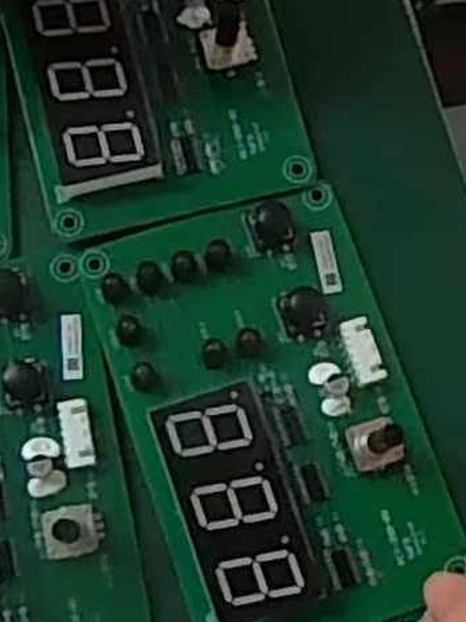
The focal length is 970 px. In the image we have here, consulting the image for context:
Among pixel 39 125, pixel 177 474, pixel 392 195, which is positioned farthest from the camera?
pixel 392 195

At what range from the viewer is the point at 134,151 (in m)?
0.271

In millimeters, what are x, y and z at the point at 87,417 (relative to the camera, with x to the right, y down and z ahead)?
(-39, 29, 259)

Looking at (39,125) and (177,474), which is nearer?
(177,474)

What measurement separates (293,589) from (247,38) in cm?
15.6

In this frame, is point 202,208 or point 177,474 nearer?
point 177,474

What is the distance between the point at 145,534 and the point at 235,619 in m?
0.036

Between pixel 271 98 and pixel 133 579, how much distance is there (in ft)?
0.466

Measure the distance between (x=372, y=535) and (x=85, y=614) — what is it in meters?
0.079

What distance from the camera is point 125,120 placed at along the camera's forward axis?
0.273 m

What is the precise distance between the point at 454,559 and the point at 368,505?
0.088ft

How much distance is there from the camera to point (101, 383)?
268 millimetres

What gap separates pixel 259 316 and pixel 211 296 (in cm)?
1.5

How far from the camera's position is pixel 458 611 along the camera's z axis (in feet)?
0.703

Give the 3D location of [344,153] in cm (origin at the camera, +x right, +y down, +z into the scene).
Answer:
(3.6, -5.0, 31.8)

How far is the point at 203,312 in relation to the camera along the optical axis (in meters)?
0.272

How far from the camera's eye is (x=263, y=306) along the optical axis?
0.895 feet

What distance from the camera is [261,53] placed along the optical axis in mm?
289

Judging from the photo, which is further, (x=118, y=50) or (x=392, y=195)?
(x=392, y=195)

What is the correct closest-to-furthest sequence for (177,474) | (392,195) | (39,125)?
(177,474) → (39,125) → (392,195)

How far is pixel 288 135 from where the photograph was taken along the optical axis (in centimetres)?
28.4

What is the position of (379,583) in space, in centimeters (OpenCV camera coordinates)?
(3.9, 7.2, 25.4)

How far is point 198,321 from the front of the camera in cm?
27.1
